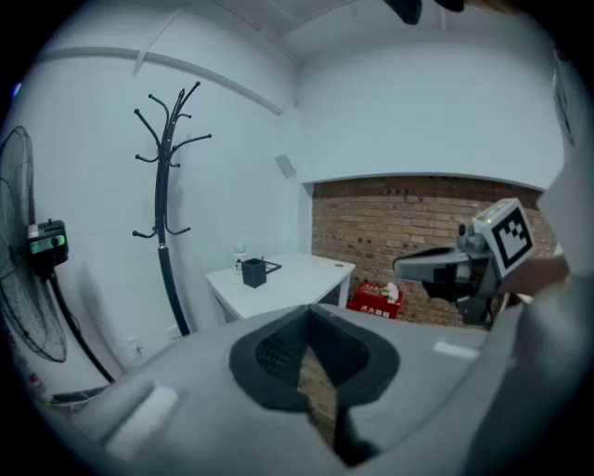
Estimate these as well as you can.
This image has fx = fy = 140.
**Question:** What's the distance from my viewpoint to the point at (359, 224)? I need it in centimeters. Number only.
**Answer:** 109.8

**Question:** The point at (417, 264) or the point at (347, 149), which one's closer?
**Answer:** point at (417, 264)

**Question:** depth from camera for the point at (356, 205)
I need it in centimeters. Number only.
**Answer:** 109.6

